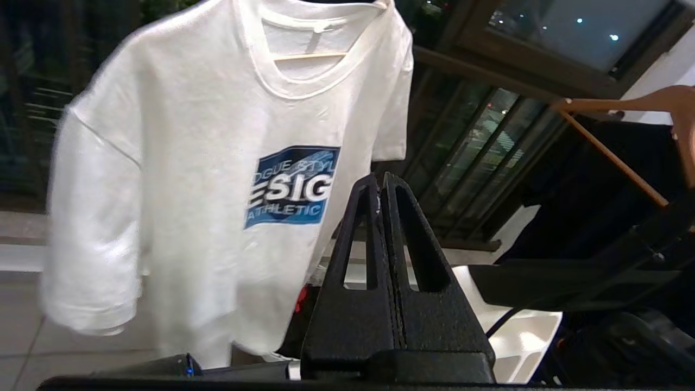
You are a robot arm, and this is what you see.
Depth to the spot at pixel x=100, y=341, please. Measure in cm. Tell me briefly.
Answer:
The estimated depth of the spot at pixel x=100, y=341 from the camera is 112.8 centimeters.
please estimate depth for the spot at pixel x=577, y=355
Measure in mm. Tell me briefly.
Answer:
Relative to the camera, the spot at pixel x=577, y=355 sits at a depth of 576 millimeters.
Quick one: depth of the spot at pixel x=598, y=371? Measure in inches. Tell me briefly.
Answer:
In camera coordinates, the spot at pixel x=598, y=371 has a depth of 21.4 inches.
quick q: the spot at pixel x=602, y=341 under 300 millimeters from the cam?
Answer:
No
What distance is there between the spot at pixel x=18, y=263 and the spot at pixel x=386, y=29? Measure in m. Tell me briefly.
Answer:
The distance from the spot at pixel x=18, y=263 to the spot at pixel x=386, y=29 is 1.344 meters.
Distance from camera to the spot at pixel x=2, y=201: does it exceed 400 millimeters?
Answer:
Yes
